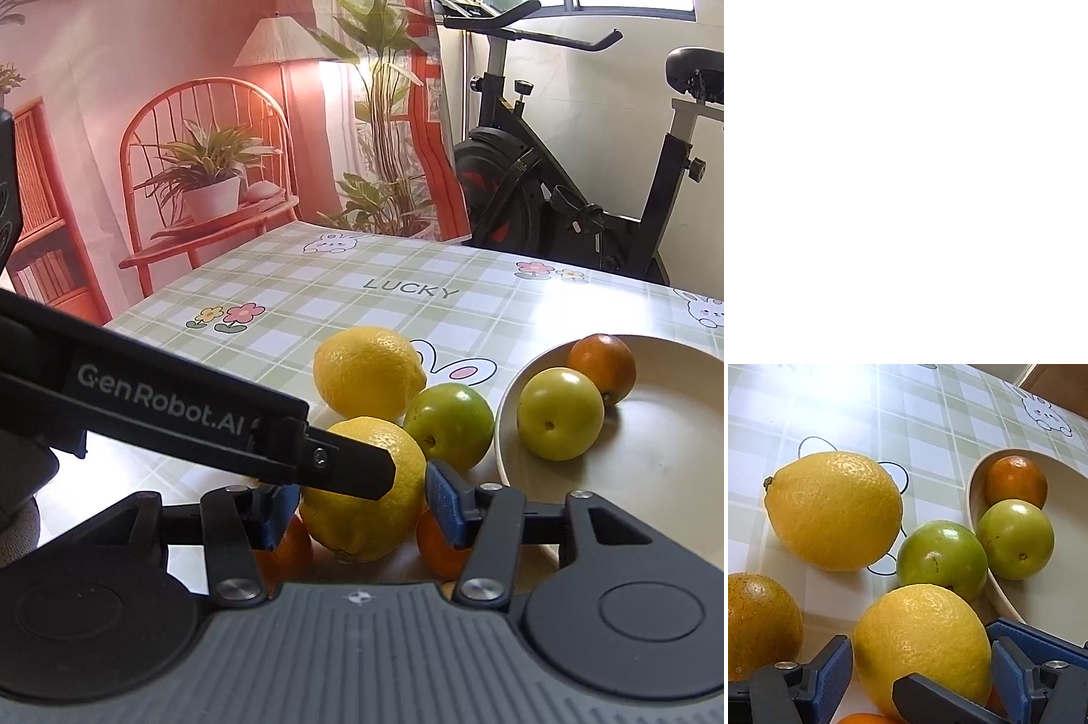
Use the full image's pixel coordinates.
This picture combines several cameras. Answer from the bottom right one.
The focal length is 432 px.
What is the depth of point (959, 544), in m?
0.199
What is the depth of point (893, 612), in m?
0.152
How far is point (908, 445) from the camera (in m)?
0.298
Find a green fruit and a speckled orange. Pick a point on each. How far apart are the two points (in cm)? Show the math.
Green fruit: at (942, 558), depth ≈ 19.4 cm
Speckled orange: at (747, 625), depth ≈ 13.4 cm
Gap across the image ≈ 7.1 cm
Depth gap = 19.4 - 13.4 = 6.0 cm
Straight-line distance = sqrt(gap across the image^2 + depth gap^2) = sqrt(7.1^2 + 6.0^2) = 9.3 cm
